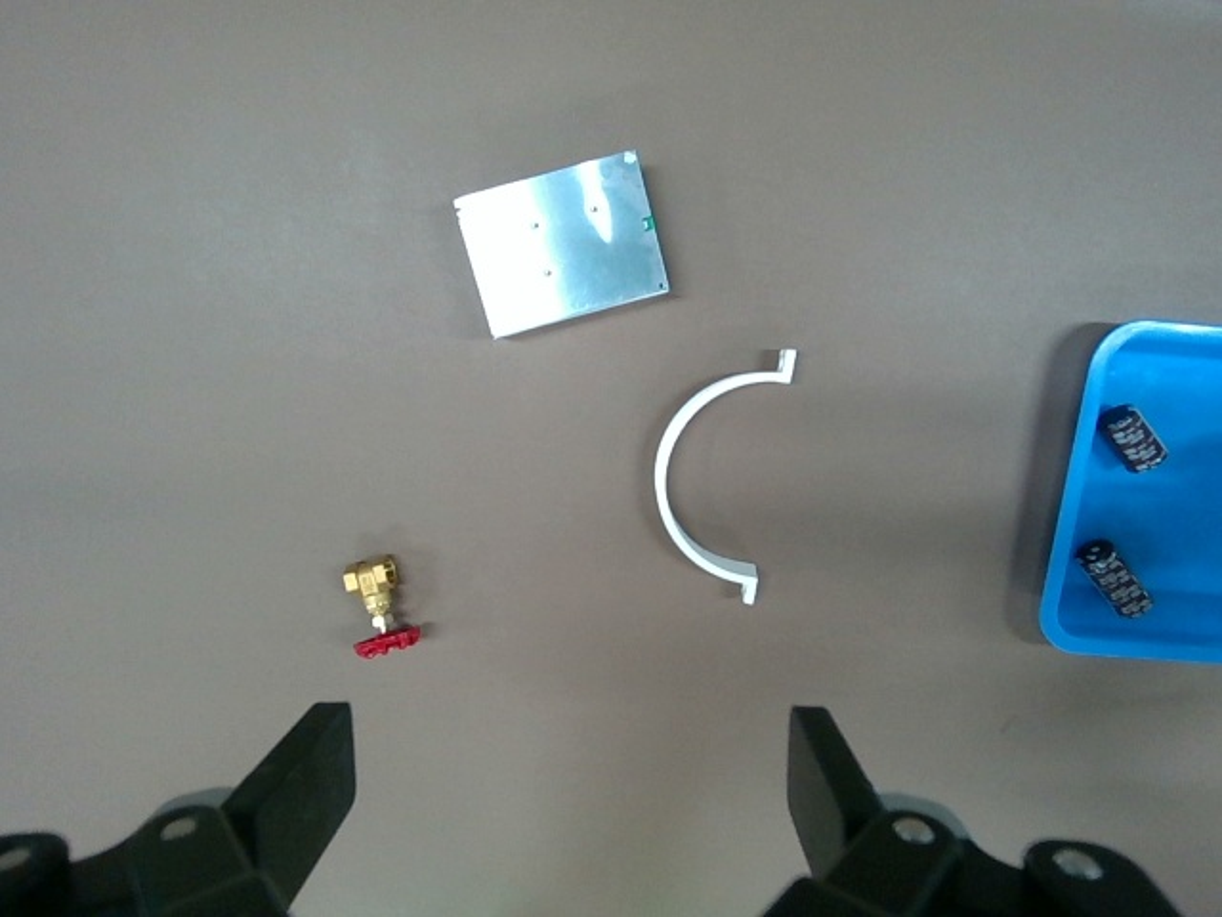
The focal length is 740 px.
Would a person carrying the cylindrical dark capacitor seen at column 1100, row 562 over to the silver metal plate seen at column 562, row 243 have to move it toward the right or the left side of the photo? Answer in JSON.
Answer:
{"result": "left"}
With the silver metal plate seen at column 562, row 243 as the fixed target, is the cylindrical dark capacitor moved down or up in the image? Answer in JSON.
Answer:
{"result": "up"}
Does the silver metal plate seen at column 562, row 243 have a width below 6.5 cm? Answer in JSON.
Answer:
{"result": false}
